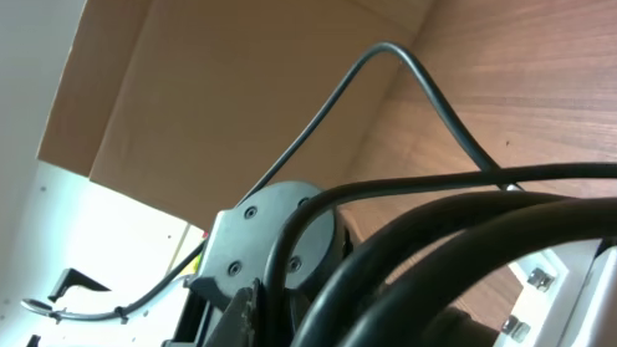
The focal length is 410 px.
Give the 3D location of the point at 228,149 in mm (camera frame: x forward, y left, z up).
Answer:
(994, 201, 59)

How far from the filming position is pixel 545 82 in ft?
1.790

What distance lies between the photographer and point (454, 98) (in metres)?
0.729

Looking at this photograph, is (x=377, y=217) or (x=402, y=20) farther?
(x=402, y=20)

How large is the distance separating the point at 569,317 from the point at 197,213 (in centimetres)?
99.2

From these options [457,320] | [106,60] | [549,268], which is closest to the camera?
[549,268]

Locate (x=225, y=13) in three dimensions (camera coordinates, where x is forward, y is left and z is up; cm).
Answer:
(91.5, 19.4, 37.5)

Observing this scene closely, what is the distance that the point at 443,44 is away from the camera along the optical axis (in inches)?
33.42

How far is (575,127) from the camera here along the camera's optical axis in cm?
47.8

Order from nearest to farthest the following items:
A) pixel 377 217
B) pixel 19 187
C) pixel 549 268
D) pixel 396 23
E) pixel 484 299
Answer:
pixel 549 268 < pixel 484 299 < pixel 377 217 < pixel 396 23 < pixel 19 187

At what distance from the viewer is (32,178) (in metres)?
2.046

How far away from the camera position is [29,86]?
1.907 meters

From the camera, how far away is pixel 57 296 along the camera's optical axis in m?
0.347

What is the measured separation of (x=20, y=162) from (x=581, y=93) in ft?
7.847

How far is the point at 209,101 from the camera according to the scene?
0.960 metres

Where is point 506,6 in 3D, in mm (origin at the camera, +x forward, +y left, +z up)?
(692, -330, 280)

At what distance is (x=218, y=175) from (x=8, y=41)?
163.5 centimetres

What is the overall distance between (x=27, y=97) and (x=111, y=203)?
690 millimetres

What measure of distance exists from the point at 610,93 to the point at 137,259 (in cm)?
235.1

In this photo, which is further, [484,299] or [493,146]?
[493,146]

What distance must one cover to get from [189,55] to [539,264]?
3.049 feet

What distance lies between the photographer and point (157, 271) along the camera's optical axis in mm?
2333
